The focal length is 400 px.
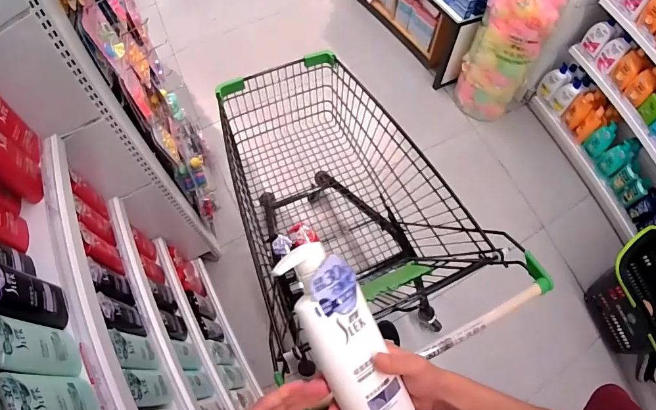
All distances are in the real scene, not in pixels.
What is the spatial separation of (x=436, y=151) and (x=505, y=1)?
73.2cm

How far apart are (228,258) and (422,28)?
146.7 centimetres

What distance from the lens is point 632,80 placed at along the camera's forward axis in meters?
1.26

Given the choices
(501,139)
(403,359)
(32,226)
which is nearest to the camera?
(403,359)

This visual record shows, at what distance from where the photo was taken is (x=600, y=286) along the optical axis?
53.69 inches

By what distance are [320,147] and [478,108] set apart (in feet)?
3.01

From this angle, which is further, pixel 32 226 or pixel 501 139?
pixel 501 139

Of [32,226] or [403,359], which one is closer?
[403,359]

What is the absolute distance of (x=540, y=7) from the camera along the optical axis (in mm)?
1232

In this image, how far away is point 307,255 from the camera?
14.61 inches

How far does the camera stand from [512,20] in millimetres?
1341

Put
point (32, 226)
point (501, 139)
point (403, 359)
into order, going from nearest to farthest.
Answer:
point (403, 359) < point (32, 226) < point (501, 139)

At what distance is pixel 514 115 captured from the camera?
192.3 cm

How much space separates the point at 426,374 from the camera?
1.263 feet

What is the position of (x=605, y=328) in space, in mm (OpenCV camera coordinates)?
(1242, 554, 1432)

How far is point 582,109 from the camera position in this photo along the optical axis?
5.180 ft

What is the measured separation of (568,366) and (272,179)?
1450 millimetres

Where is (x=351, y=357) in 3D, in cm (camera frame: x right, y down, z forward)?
(2.1, 14.1, 35.5)

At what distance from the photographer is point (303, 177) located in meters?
1.28

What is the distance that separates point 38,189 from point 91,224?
0.19m

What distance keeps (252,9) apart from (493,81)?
1.52m

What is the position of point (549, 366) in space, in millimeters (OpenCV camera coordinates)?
(941, 692, 1432)
